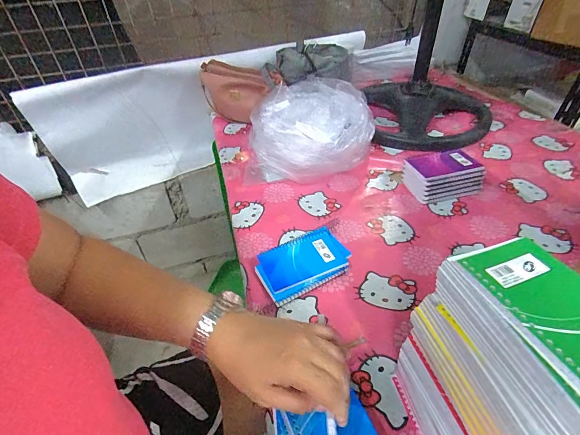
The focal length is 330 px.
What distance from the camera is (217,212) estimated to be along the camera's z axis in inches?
50.02

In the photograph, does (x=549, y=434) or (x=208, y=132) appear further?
(x=208, y=132)

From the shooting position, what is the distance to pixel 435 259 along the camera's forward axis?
1.848ft

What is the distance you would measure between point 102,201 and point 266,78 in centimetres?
67.6

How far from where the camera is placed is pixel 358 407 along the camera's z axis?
1.197 feet

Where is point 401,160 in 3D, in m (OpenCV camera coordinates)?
(0.266, -0.136, 0.793)

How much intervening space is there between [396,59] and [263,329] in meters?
1.07

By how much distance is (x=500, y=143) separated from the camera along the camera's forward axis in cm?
83.6

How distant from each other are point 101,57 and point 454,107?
1.01m

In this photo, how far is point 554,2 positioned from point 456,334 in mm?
1073

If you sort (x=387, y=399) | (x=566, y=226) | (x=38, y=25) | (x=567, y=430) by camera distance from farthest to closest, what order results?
(x=38, y=25) > (x=566, y=226) > (x=387, y=399) > (x=567, y=430)

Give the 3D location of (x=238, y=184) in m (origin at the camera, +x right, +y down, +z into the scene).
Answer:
(-0.117, -0.076, 0.756)

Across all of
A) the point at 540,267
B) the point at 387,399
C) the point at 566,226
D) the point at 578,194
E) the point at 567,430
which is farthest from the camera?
the point at 578,194

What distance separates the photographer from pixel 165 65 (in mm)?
898

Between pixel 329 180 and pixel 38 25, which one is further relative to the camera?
pixel 38 25

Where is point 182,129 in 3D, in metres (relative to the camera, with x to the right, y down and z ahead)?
(-0.342, -0.279, 1.053)

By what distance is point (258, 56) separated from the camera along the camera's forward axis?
0.97 m

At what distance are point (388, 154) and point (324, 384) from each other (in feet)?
2.16

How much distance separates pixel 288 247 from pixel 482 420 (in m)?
0.35

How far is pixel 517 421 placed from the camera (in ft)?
0.78

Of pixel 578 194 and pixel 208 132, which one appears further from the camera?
pixel 208 132

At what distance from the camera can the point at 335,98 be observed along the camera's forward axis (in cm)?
76.9

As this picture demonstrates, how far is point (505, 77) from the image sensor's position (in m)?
1.22
